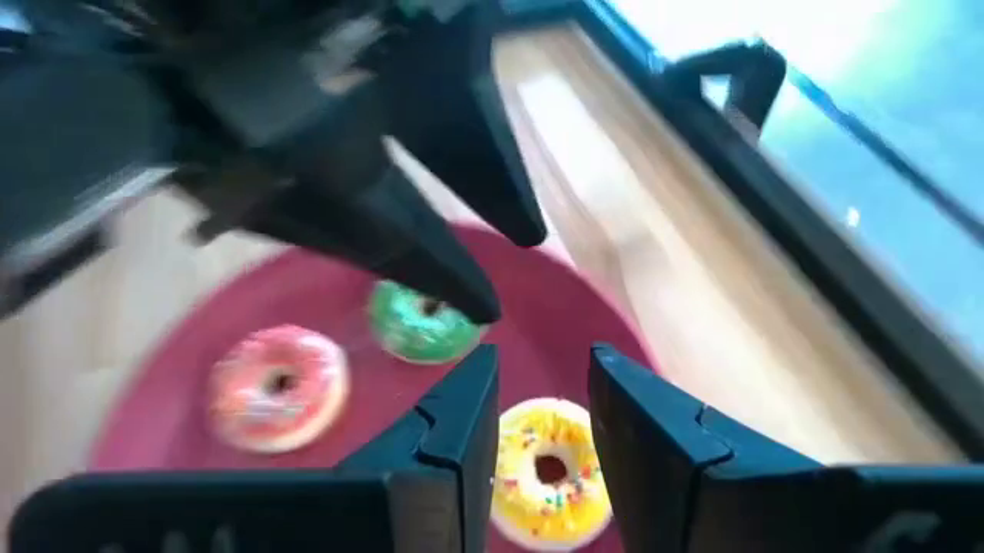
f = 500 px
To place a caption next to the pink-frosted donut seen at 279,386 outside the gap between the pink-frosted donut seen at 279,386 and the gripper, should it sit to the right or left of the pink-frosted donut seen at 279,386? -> left
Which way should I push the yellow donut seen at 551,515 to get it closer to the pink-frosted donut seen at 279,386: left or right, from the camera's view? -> left
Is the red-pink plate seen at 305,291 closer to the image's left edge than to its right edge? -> yes
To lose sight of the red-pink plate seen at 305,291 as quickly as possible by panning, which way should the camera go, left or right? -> right
